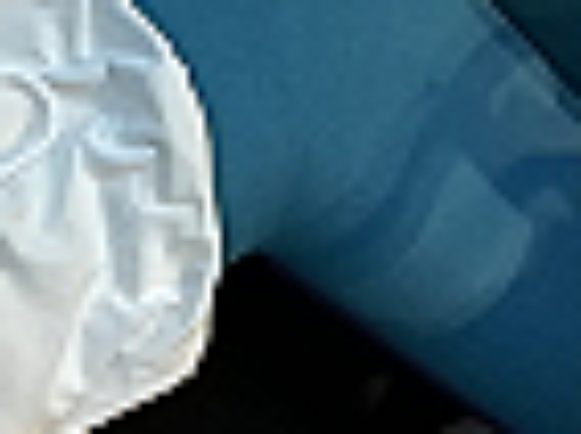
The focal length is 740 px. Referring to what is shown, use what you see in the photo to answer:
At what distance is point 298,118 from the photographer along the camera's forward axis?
67.7 centimetres

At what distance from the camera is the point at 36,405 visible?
446 mm

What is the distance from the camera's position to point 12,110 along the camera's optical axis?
47.0 cm

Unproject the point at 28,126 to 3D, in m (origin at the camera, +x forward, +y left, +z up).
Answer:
(0.476, 0.174, 0.060)

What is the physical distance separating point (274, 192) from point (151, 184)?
0.147m

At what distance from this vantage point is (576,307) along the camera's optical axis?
928 millimetres

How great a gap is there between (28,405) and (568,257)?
27.93 inches

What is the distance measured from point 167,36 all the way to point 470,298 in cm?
43.3

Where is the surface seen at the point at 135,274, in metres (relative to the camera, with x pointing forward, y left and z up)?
(0.510, 0.110, -0.041)

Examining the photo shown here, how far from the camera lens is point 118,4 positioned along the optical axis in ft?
1.715

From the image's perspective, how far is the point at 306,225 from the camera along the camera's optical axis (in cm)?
68.5

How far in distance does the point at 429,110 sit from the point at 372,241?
0.597 ft

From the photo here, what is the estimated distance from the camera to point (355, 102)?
2.423ft

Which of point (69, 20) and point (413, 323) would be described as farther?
point (413, 323)

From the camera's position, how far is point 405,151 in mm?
772

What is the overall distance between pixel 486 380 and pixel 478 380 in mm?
11

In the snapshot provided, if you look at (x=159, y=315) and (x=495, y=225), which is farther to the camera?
(x=495, y=225)

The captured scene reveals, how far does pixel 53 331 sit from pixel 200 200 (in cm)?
15.0

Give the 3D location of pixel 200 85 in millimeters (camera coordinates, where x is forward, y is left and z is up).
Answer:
(607, 75, 108)

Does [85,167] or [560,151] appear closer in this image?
[85,167]

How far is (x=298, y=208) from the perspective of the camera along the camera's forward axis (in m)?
0.671
